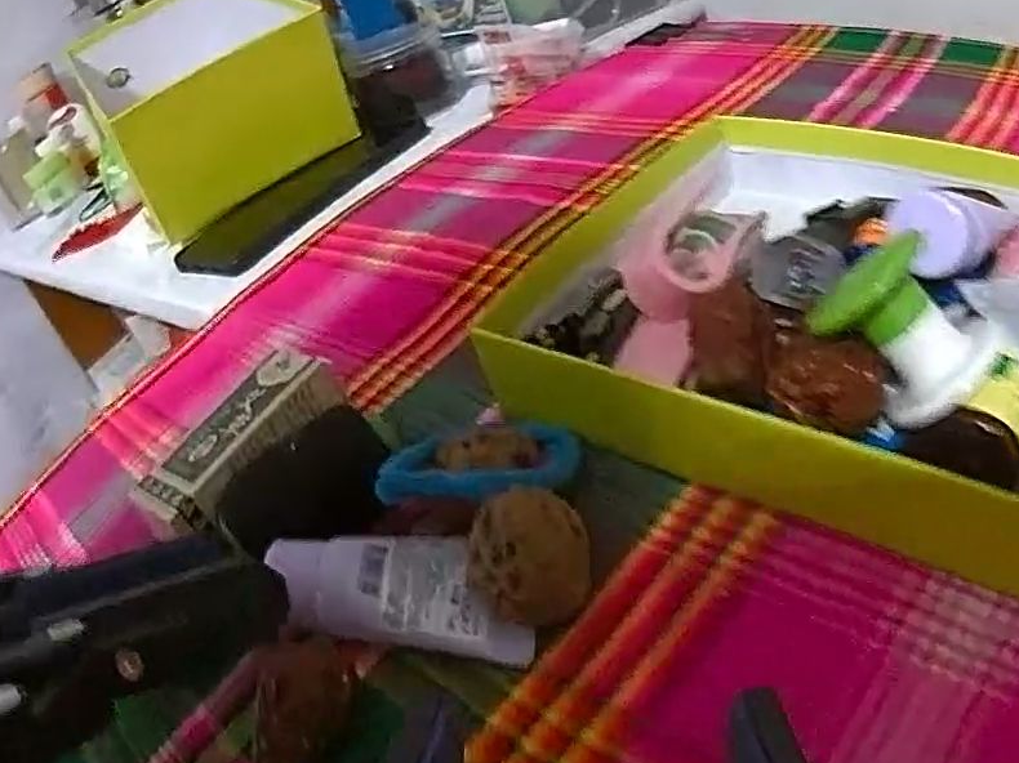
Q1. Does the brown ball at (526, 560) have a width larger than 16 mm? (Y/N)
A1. Y.

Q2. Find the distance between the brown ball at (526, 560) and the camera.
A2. 17.0 cm.

